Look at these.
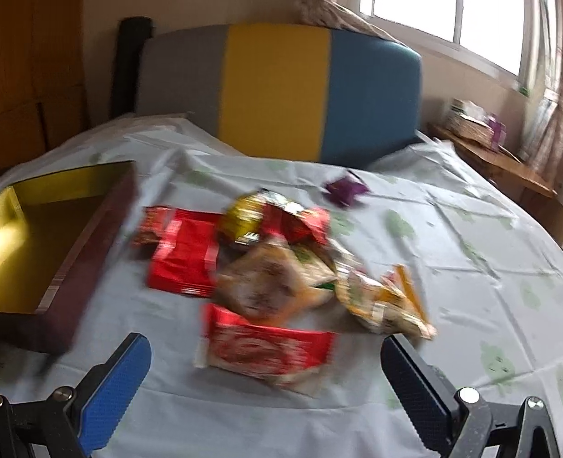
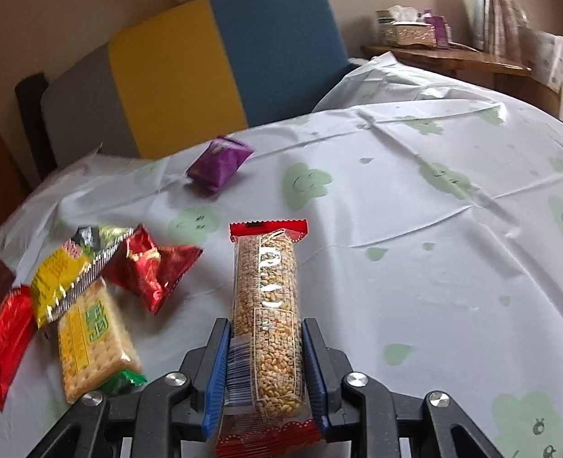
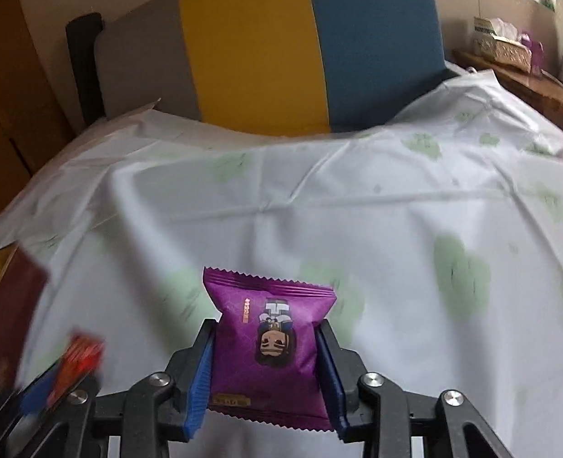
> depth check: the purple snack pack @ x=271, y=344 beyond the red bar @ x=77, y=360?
No.
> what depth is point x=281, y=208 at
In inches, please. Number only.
9.3
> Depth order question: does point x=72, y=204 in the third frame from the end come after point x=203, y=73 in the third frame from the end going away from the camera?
No.
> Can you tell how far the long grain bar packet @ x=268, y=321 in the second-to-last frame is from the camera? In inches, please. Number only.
4.1
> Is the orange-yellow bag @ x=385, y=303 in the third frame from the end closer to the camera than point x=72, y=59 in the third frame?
Yes.
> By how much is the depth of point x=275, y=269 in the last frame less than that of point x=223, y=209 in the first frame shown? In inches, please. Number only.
6.6
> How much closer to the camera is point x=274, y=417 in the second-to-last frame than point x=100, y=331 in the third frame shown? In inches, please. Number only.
3.3
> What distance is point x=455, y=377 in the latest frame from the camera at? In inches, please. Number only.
4.6
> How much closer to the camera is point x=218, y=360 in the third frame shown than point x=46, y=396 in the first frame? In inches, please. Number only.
1.2
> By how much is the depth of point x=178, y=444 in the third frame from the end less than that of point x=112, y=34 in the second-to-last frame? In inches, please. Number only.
26.9
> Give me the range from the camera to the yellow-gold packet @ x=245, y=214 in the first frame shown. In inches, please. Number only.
11.4
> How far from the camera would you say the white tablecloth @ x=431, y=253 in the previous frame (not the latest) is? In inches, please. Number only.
6.0
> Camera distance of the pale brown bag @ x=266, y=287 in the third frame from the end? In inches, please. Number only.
8.4
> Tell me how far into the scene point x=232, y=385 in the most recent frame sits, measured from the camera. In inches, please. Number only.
3.6
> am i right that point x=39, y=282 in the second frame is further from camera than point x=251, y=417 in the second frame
Yes.
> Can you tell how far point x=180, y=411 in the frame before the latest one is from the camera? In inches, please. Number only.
2.5
